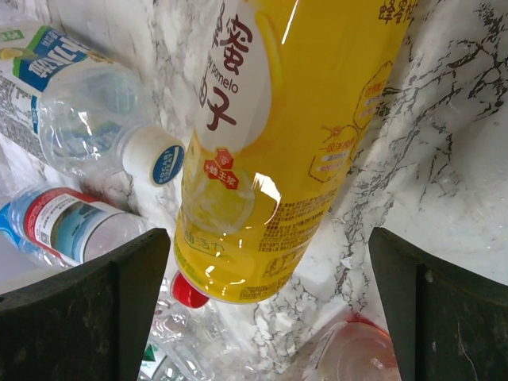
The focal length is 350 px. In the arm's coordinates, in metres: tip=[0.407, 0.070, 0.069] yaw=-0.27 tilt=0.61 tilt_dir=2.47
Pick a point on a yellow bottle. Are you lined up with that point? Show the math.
Yellow bottle: pixel (302, 55)
Going straight down, the gripper lands at: (266, 235)
Offset right in the image ≈ 0.016 m
Offset up in the image ≈ 0.078 m
Image right, in the arm's axes = (cos(yaw), sin(yaw)) = (cos(-0.27), sin(-0.27)) = (0.964, -0.267)
Image up, in the arm's axes = (-sin(yaw), cos(yaw)) = (0.267, 0.964)
Move = offset right * image right + offset up * image up = 0.016 * (0.964, -0.267) + 0.078 * (0.267, 0.964) = (0.036, 0.071) m
Goal = tip + move = (0.407, 0.070) + (0.036, 0.071) = (0.443, 0.141) m
Length of the move = sqrt(0.036^2 + 0.071^2) = 0.080 m
Lined up (within 0.02 m)? 0.080 >= 0.02, so no
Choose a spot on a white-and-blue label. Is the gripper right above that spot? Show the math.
White-and-blue label: pixel (171, 159)
Going straight down, the gripper lands at: (266, 235)
Offset right in the image ≈ -0.075 m
Offset up in the image ≈ 0.005 m
Image right, in the arm's axes = (cos(yaw), sin(yaw)) = (cos(-0.27), sin(-0.27)) = (0.964, -0.267)
Image up, in the arm's axes = (-sin(yaw), cos(yaw)) = (0.267, 0.964)
Move = offset right * image right + offset up * image up = -0.075 * (0.964, -0.267) + 0.005 * (0.267, 0.964) = (-0.071, 0.025) m
Goal = tip + move = (0.407, 0.070) + (-0.071, 0.025) = (0.336, 0.095) m
Length of the move = sqrt((-0.071)^2 + 0.025^2) = 0.075 m
Lined up (within 0.02 m)? 0.075 >= 0.02, so no
